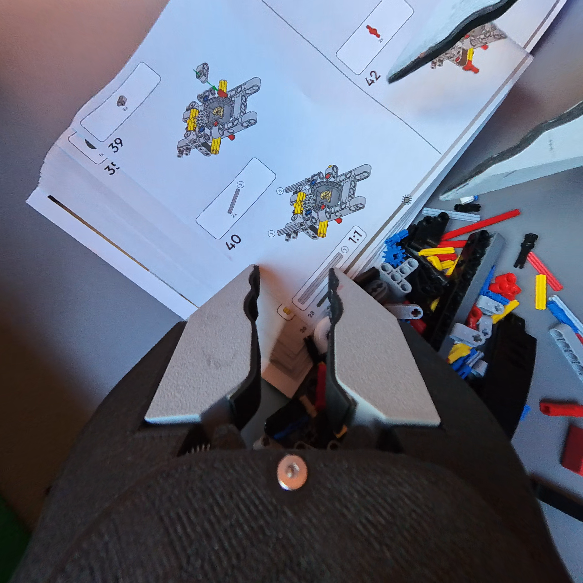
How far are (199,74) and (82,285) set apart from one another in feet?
0.478

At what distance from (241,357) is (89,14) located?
0.256 metres

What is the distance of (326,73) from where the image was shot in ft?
0.522

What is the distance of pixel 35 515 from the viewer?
12.6cm

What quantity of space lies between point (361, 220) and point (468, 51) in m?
0.125

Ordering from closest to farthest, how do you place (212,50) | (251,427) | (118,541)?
(118,541)
(251,427)
(212,50)

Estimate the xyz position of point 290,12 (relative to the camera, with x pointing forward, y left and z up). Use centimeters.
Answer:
(15.8, 0.1, 17.0)

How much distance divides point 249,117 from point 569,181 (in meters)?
0.232

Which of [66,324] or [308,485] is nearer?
[308,485]

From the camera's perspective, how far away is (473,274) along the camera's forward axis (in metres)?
0.154

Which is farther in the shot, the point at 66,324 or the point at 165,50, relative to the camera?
the point at 165,50

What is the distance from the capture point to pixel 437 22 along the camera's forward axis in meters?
0.105

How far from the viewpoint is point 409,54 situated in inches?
4.56

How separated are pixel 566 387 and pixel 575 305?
5.5cm

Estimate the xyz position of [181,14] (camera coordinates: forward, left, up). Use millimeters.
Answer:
(162, 68, 171)

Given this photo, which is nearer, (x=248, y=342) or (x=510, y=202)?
(x=248, y=342)

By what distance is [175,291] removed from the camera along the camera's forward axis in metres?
0.149

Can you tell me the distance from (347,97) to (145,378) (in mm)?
184

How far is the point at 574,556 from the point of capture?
0.142 metres

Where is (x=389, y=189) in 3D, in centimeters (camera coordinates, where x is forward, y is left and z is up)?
(15.9, -6.1, 6.3)

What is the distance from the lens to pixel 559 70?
20.2 centimetres

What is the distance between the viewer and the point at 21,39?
168mm

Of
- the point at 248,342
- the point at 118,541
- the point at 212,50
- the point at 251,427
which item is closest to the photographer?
the point at 118,541
